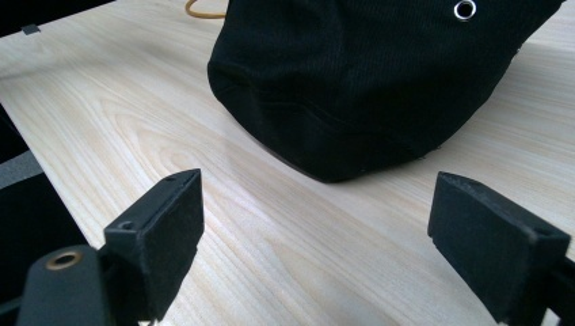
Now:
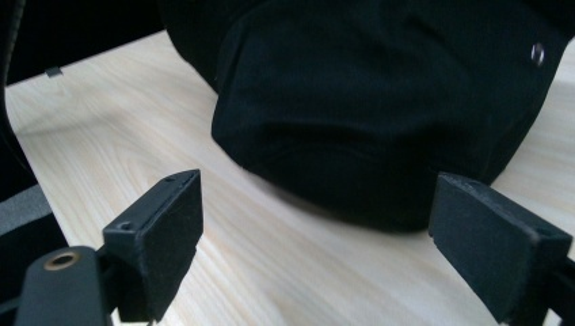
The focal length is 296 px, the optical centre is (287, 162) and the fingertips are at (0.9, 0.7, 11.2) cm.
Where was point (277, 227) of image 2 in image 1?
[269, 174]
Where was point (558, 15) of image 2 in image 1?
out of view
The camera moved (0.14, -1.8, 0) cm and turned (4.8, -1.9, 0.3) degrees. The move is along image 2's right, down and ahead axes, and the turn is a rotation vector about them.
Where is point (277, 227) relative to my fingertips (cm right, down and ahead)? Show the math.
Same point in image 1: (269, 174)
Lens distortion: small
Corrected for the turn = (269, 174) rotated by (-4.8, 1.9, -0.3) degrees = (279, 199)
Disparity in y = 199 − 227 = -28 px
Pixels from centre = 199 − 162 = 37 px
Depth = (focal length × move down − pixels from centre × move ahead) ÷ disparity = (296 × (-1.8) − 37 × 0) ÷ (-28) = (-532.8 − 0) ÷ (-28) = -532.8 ÷ (-28) = 19.0 cm
Right of the camera = (x − centre x) × depth ÷ focal length = (277 − 287) × 19.0 ÷ 296 = -0.6 cm
Down from the camera = (y − centre y) × depth ÷ focal length = (227 − 162) × 19.0 ÷ 296 = 4.2 cm
From the fingertips = (right, down, depth) − fingertips = (-0.6, 4.2, 19.0) − (0.9, 0.7, 11.2) = (-1.5, 3.5, 7.8) cm
Would closing now pinch that exact spot? no
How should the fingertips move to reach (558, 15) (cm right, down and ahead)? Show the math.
Same point in image 1: out of view, so can't triangulate
Depth by eye ≈ 15.5 cm
Right of the camera = (x − centre x) × depth ÷ focal length = (558 − 287) × 15.5 ÷ 296 = 14.2 cm
Down from the camera = (y − centre y) × depth ÷ focal length = (15 − 162) × 15.5 ÷ 296 = -7.7 cm
From the fingertips = (right, down, depth) − fingertips = (14.2, -7.7, 15.5) − (0.9, 0.7, 11.2) = (13.3, -8.4, 4.3) cm
Would closing now pinch that exact spot? no
